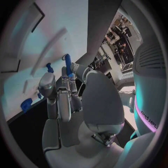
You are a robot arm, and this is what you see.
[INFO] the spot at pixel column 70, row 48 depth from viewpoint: 11 centimetres
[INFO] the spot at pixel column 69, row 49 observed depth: 11 centimetres
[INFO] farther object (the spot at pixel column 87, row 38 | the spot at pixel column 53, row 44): the spot at pixel column 87, row 38
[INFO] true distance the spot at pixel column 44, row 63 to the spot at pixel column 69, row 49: 7 centimetres
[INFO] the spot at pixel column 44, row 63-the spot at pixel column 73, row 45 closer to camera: the spot at pixel column 44, row 63
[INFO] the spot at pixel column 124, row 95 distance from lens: 29 centimetres
